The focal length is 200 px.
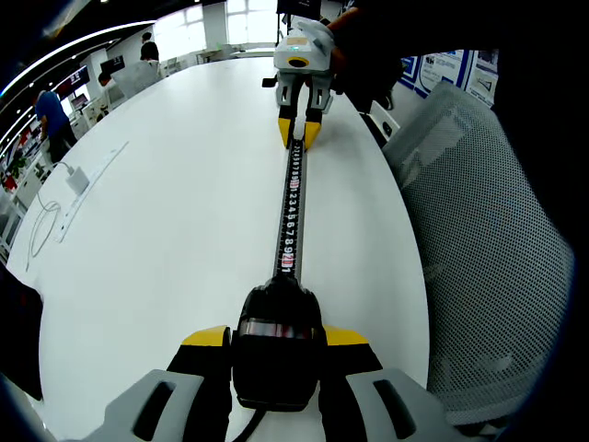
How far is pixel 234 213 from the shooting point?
221 millimetres

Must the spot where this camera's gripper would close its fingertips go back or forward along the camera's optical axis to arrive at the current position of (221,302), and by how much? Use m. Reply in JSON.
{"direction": "forward", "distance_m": 0.051}

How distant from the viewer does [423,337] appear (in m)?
0.145

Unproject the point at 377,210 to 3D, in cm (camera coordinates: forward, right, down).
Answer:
(23.0, 12.1, -3.1)

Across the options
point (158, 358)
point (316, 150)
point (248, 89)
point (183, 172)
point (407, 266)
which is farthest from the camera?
point (248, 89)

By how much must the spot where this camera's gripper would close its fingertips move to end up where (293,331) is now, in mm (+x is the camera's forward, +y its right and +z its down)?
(-35, 1, -15)

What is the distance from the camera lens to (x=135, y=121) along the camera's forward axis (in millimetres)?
430

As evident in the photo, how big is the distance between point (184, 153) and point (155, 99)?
1.998 ft

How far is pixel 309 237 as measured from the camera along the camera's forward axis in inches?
8.11

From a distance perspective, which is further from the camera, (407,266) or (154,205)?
(154,205)

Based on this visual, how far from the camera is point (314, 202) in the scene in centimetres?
23.3

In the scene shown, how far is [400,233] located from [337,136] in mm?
216

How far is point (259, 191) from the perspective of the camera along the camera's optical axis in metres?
0.240

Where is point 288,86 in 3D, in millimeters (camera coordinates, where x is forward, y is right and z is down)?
(238, 8, -228)

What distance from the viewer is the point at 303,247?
0.199m

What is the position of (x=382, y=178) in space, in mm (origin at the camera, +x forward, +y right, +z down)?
(265, 152, -86)

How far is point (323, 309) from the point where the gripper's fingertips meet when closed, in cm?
6.1

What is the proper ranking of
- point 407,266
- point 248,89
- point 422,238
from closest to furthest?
1. point 407,266
2. point 422,238
3. point 248,89

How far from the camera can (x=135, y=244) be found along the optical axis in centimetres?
19.4

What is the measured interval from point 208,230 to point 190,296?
0.075 meters

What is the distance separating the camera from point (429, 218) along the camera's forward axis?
0.714ft

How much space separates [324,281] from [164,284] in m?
0.163

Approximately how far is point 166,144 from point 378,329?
17.96 inches

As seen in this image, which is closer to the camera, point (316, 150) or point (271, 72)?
point (316, 150)

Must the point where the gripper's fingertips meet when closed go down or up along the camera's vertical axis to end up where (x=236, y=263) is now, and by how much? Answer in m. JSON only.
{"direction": "up", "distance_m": 0.029}

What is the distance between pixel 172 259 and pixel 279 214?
0.427ft

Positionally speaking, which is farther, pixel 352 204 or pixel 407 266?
pixel 352 204
